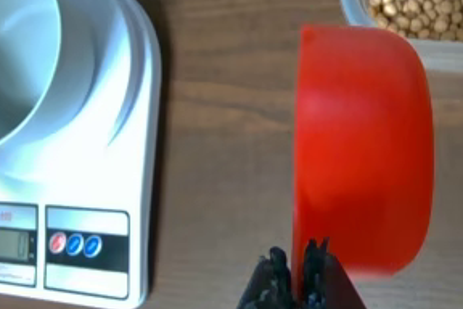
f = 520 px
**In the real world, how wide is the red plastic scoop at pixel <364, 129>?
a) 61 mm b) 30 mm**
b)

**Longest visible extent of the red plastic scoop at pixel <364, 129>?
a) 55 mm b) 81 mm**
a)

**What's the camera's distance to the red plastic scoop at pixel <364, 129>?
a) 107 mm b) 190 mm c) 340 mm**
a)

**From this vantage point, how far off is the display at pixel <0, 243>?
a) 358 mm b) 767 mm c) 167 mm**
a)

